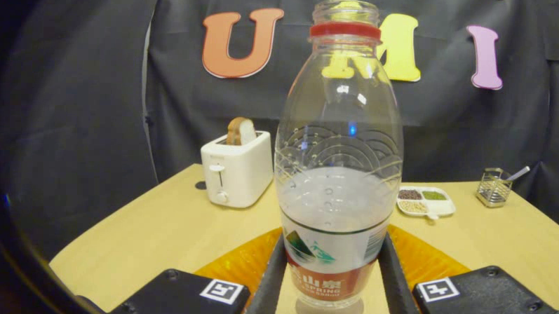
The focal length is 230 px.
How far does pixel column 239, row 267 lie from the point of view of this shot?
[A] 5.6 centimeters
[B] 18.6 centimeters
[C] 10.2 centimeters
C
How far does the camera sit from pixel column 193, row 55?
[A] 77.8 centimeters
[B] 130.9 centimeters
A
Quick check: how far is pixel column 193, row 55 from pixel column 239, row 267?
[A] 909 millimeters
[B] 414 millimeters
A
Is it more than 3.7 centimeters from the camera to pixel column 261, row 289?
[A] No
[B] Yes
B
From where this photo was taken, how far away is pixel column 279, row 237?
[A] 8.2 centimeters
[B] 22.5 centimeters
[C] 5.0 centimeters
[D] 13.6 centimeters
D
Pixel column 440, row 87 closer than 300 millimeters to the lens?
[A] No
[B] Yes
A
